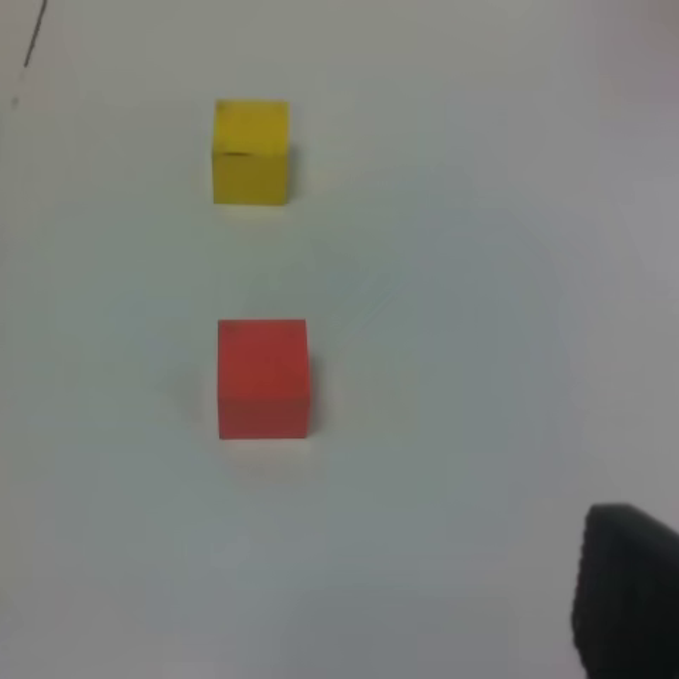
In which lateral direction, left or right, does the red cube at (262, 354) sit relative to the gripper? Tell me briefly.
With the gripper as reference, the red cube at (262, 354) sits to the right.

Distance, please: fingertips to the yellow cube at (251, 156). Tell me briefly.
From the end effector fingertips to the yellow cube at (251, 156) it is 35.2 cm.

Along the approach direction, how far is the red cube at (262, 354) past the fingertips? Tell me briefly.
The approach-axis offset between the TCP and the red cube at (262, 354) is 24.3 cm.

